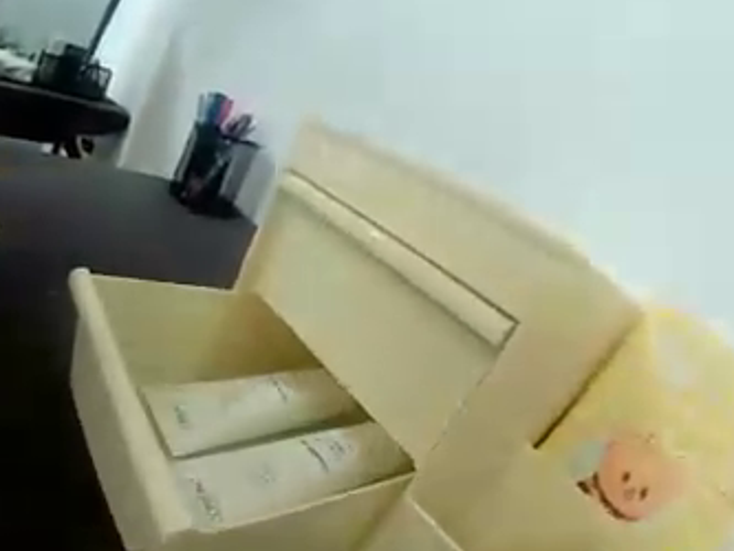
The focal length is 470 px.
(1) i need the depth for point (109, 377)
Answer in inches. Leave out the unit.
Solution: 4.6
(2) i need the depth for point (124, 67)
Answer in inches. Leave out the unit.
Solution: 50.6
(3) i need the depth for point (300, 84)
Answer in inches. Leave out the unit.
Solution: 22.6
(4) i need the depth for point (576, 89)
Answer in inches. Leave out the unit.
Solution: 12.9
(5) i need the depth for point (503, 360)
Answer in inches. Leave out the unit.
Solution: 5.2
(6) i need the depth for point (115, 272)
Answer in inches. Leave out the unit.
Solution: 11.9
